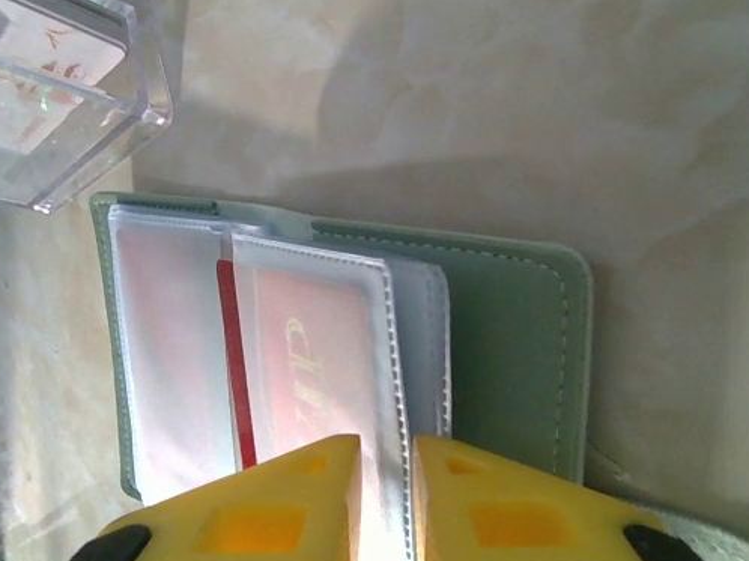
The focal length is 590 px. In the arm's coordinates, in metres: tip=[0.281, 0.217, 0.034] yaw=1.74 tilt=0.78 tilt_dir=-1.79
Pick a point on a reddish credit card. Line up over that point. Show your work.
Reddish credit card: at (226, 268)
Going straight down, the gripper lands at: (396, 460)
Error right in the image ≈ -0.058 m
Error up in the image ≈ 0.021 m
Image right, in the arm's axes = (cos(yaw), sin(yaw)) = (cos(1.74), sin(1.74)) = (-0.168, 0.986)
Image up, in the arm's axes = (-sin(yaw), cos(yaw)) = (-0.986, -0.168)
Move = error right × image right + error up × image up = -0.058 × (-0.168, 0.986) + 0.021 × (-0.986, -0.168) = (-0.011, -0.061) m
Goal = tip + move = (0.281, 0.217) + (-0.011, -0.061) = (0.270, 0.156) m
Distance to move = √((-0.011)² + (-0.061)²) = 0.062 m
Already lined up (within 0.02 m)? 0.062 ≥ 0.02, so no
